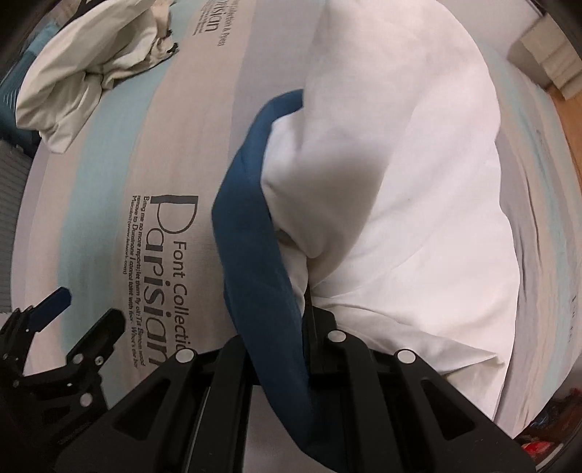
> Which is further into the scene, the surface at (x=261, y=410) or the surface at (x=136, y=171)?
The surface at (x=136, y=171)
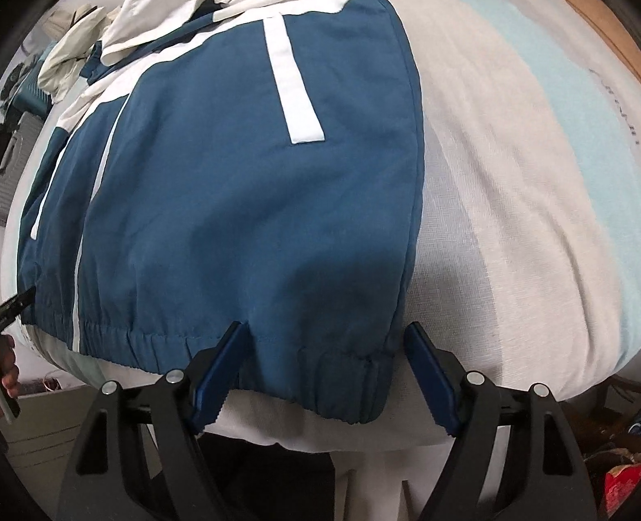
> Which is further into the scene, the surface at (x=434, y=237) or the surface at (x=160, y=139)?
The surface at (x=160, y=139)
